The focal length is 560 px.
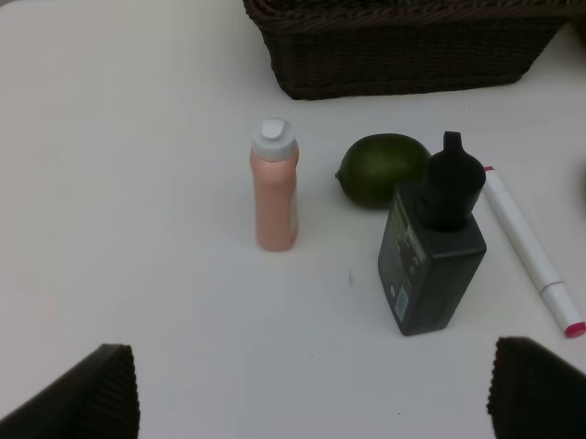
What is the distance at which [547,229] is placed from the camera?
0.456m

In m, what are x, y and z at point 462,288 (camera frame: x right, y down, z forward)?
(0.103, 0.042, 0.342)

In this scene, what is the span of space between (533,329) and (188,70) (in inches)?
15.62

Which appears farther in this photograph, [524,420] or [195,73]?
[195,73]

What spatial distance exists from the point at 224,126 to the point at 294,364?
0.241m

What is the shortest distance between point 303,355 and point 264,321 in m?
0.037

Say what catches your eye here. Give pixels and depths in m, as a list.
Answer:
- pink bottle (276, 187): 0.373 m

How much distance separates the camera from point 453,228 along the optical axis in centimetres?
31.2

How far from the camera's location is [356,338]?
39.4 cm

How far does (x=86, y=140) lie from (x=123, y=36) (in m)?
0.156

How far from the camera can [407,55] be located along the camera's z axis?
500 mm

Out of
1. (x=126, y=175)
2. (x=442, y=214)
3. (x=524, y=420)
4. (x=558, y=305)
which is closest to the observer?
(x=524, y=420)

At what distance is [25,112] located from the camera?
527mm

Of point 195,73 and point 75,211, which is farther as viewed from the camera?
point 195,73

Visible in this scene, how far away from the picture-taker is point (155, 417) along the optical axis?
0.359m

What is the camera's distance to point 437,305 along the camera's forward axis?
357 millimetres

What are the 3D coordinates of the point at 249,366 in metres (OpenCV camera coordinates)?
(-0.029, 0.100, 0.380)

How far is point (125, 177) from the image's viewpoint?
48.1cm
